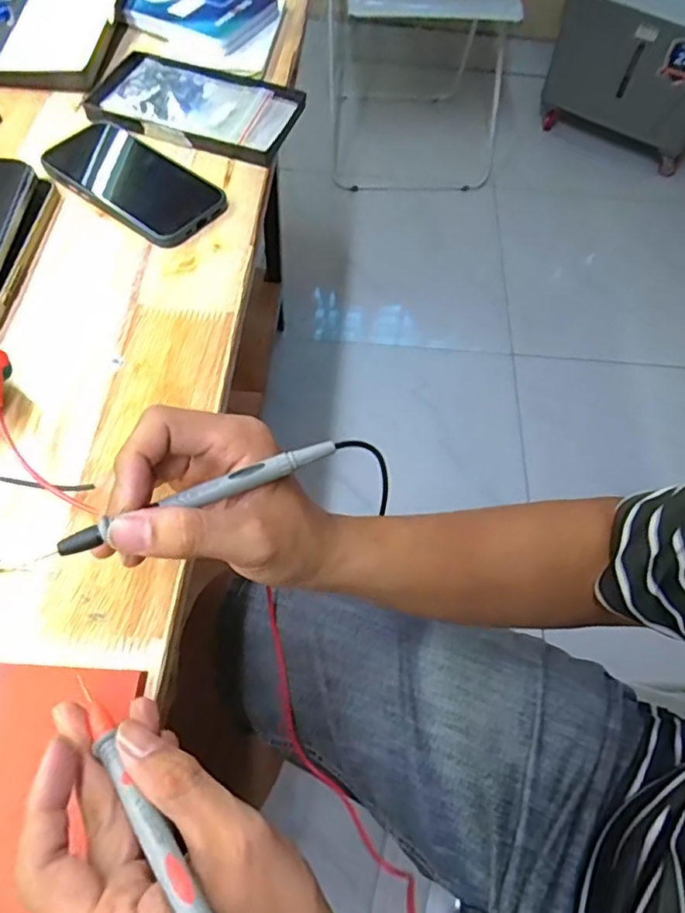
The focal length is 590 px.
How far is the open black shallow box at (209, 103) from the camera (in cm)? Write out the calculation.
Opposite edges: (100, 83), (291, 131)
Physical size across the line of sight ≈ 17.8 cm
Size in pixels = √((291 - 100)² + (131 - 83)²) = 197 px
Depth = focal length × physical size / size in pixels = 590 × 17.8 / 197 = 53.3 cm
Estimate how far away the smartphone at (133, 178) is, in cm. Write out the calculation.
Opposite edges: (63, 140), (201, 230)
Physical size across the line of sight ≈ 13.5 cm
Size in pixels = √((201 - 63)² + (230 - 140)²) = 165 px
Depth = focal length × physical size / size in pixels = 590 × 13.5 / 165 = 48.3 cm
